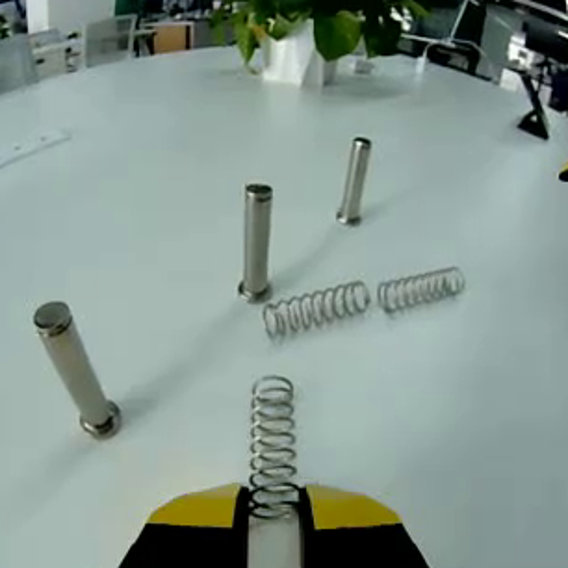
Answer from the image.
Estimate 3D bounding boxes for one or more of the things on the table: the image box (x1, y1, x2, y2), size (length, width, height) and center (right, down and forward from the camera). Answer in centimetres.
1. metal pin: [33, 303, 121, 440]; [1.4, 1.0, 5.9]; [-6.6, 3.1, 11.4] cm

